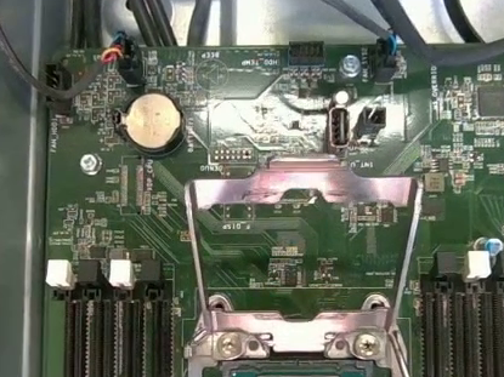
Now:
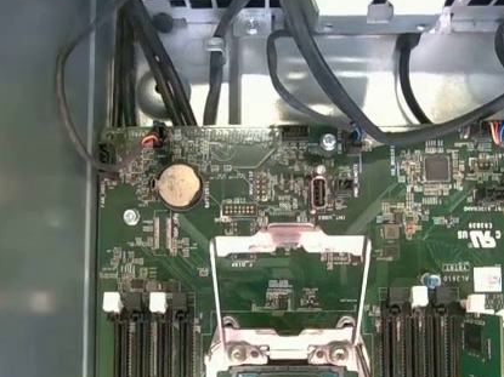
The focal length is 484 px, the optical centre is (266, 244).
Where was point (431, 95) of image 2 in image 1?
[481, 12]
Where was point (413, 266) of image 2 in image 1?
[463, 228]
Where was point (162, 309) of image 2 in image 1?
[126, 283]
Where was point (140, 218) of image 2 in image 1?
[102, 166]
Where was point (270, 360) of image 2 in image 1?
[273, 353]
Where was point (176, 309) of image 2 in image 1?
[147, 283]
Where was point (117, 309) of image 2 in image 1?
[66, 283]
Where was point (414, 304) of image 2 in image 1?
[471, 276]
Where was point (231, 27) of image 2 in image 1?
out of view
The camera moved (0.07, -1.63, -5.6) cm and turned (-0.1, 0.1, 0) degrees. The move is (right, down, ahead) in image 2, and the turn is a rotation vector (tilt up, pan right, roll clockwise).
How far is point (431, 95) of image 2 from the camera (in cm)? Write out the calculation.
Match in image 1: (481, 12)
Lens distortion: small
With the camera's turn undone = (481, 12) rotated by (0.1, -0.1, 0) degrees = (480, 11)
Shift in y = 11 - 95 = -84 px
Pixels from centre = 11 - 244 = -233 px
Depth = (focal length * move down - pixels from centre * move ahead) / shift = (484 * (-1.63) - (-233) * (-5.6)) / (-84) = (-788.92 - 1304.8) / (-84) = -2093.72 / (-84) = 24.9 cm
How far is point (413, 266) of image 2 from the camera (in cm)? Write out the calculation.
Match in image 1: (463, 228)
Lens distortion: small
With the camera's turn undone = (463, 228) rotated by (0.1, -0.1, 0) degrees = (462, 227)
Shift in x = 462 - 413 = 49 px
Pixels from centre = 462 - 266 = 196 px
Depth = (focal length * move right - pixels from centre * move ahead) / shift = (484 * 0.07 - 196 * (-5.6)) / 49 = (33.88 - (-1097.6)) / 49 = 1131.48 / 49 = 23.1 cm
